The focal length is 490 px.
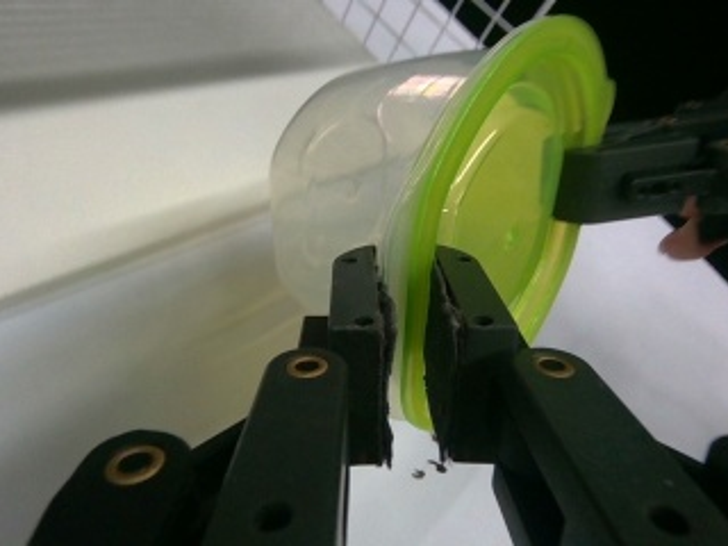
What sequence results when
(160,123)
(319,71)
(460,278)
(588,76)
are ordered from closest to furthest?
(460,278) < (588,76) < (160,123) < (319,71)

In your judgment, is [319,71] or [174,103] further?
[319,71]

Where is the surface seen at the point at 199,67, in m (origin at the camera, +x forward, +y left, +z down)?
(0.259, 0.088, -0.110)

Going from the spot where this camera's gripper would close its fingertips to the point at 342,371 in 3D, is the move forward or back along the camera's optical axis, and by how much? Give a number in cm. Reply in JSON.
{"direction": "back", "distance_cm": 4.5}

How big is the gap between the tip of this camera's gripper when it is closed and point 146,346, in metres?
0.11

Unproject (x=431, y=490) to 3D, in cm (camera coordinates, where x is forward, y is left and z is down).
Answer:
(20.2, -2.7, 8.9)

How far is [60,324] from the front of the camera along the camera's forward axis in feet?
0.56

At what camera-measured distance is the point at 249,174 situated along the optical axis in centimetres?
23.4

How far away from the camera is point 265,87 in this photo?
276 mm

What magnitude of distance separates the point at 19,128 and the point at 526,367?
0.21 meters

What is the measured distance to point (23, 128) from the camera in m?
0.19

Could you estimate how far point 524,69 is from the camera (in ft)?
0.34

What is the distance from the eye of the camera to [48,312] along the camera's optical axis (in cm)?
17.1

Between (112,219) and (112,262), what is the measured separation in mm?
18

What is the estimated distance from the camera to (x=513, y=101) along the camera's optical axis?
0.12 m

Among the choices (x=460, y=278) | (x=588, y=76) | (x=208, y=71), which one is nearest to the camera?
(x=460, y=278)

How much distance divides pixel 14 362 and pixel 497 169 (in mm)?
162

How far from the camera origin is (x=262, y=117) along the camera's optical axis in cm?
26.1

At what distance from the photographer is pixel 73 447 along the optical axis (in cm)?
15.2

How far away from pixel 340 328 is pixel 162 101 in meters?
0.20

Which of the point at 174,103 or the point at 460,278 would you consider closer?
the point at 460,278

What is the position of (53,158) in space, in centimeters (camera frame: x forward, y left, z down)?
(18.9, 12.2, -4.5)

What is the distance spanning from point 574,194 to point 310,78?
206mm

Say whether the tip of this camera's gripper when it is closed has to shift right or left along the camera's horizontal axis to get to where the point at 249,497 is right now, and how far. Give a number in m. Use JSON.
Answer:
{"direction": "left", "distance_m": 0.019}

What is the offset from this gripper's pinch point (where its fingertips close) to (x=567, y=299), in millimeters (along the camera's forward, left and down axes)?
(210, -124, 11)

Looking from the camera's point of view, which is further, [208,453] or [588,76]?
[588,76]

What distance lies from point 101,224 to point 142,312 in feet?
0.12
